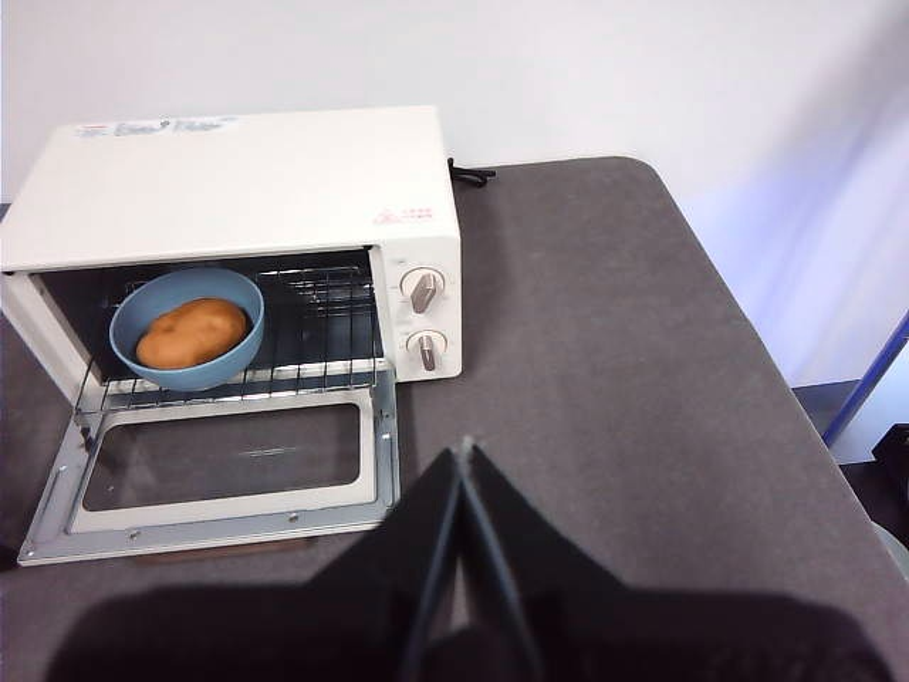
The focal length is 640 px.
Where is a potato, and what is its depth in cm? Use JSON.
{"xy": [192, 328], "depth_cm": 51.3}
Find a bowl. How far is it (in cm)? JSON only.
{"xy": [232, 358], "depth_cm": 51.4}
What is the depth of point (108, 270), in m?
0.546
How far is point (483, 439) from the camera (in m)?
0.612
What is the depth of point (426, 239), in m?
0.497
